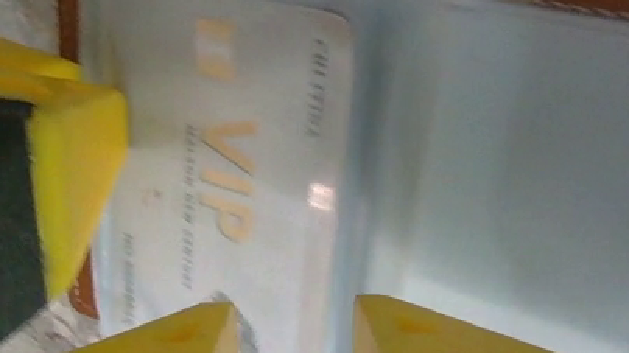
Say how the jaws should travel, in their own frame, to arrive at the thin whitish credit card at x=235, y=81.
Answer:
Left: 1.1 cm, up: 2.2 cm, forward: 4.3 cm.
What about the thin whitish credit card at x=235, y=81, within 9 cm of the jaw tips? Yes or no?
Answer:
Yes.
